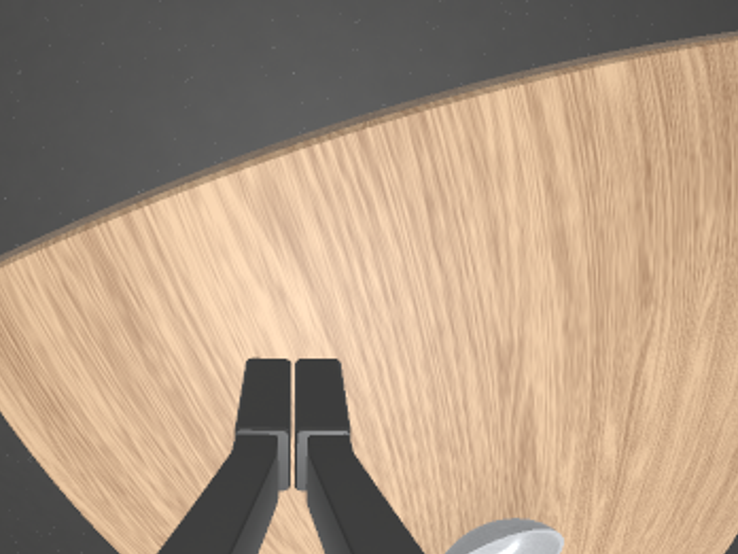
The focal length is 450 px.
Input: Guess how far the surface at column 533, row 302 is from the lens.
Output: 18.0cm
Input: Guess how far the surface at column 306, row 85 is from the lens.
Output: 80.2cm
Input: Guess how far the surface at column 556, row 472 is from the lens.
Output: 23.2cm
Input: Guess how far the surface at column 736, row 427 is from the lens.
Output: 27.8cm
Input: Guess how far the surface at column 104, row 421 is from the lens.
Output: 16.7cm
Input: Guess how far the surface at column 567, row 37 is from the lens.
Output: 85.2cm
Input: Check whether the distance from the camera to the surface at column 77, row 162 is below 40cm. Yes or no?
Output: no
